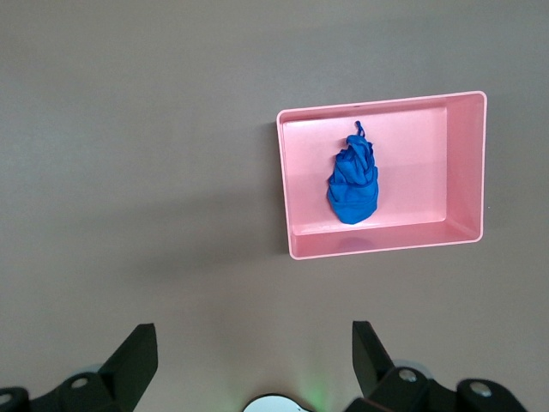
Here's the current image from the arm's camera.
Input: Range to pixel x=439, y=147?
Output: That's 60.5 centimeters.
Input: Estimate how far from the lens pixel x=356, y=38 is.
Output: I'd estimate 56.7 centimeters.
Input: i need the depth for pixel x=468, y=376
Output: Around 70.9 centimeters.
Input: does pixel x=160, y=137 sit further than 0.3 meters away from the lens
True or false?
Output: True
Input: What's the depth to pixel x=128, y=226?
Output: 63.8 centimeters from the camera.
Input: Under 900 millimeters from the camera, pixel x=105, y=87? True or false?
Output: True
